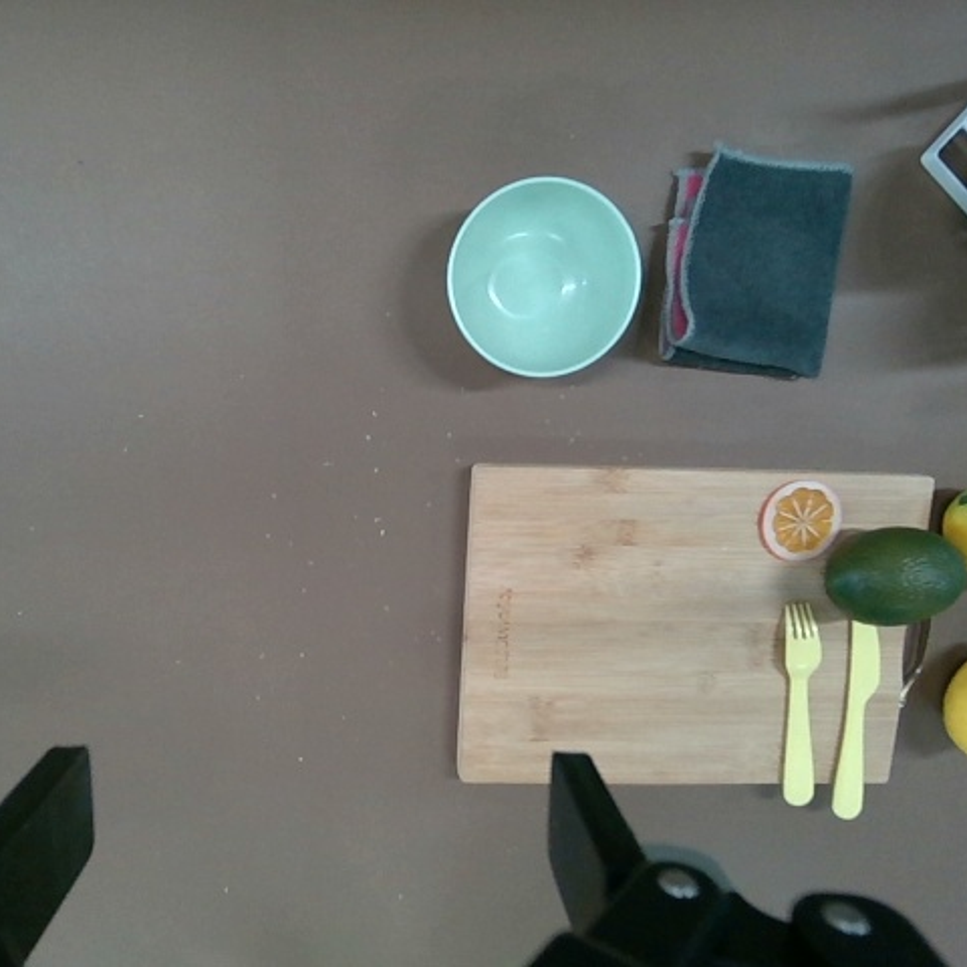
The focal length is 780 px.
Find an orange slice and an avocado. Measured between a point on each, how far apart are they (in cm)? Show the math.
Orange slice: at (802, 512), depth ≈ 54.7 cm
Avocado: at (891, 575), depth ≈ 50.6 cm
Difference across the image ≈ 5.4 cm
Depth difference = 54.7 − 50.6 = 4.1 cm
Distance = √(difference across the image² + depth difference²) = √(5.4² + 4.1²) = 6.8 cm
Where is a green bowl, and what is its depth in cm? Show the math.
Location: (542, 270)
Edges: (544, 178), (544, 375)
Apparent size = 375 − 178 = 197 px
True size ≈ 12.1 cm
Depth = focal length × true size / apparent size = 780 × 12.1 / 197 = 47.9 cm
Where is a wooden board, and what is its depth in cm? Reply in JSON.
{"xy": [627, 593], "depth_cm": 55.7}
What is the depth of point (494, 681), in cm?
56.7
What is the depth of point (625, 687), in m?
0.57
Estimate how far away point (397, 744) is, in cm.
58.8
